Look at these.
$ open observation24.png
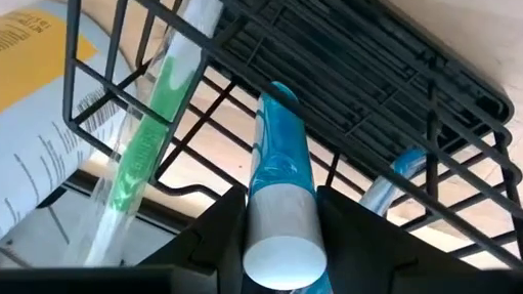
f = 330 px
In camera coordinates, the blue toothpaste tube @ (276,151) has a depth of 113 millimeters.
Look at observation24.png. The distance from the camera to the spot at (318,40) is 162 millimeters.
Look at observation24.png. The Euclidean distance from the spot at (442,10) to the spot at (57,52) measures 206 millimeters.
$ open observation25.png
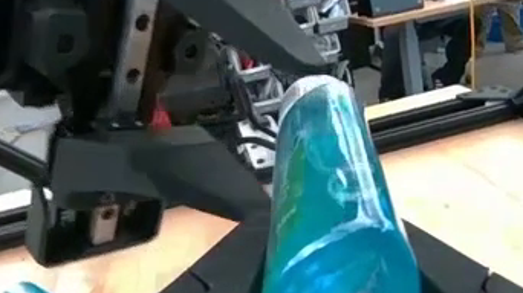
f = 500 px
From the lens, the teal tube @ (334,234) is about 72 millimeters away.
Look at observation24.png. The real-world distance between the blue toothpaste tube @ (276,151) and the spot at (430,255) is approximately 59 millimeters.
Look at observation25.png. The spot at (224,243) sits 86 millimeters from the camera.
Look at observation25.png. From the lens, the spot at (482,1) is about 2079 millimeters away.
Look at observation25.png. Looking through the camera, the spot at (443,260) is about 78 millimeters away.
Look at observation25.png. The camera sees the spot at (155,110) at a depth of 192 millimeters.
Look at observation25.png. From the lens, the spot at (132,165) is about 167 millimeters away.
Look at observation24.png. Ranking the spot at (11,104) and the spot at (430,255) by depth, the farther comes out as the spot at (11,104).
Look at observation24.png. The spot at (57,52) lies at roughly 192 millimeters from the camera.
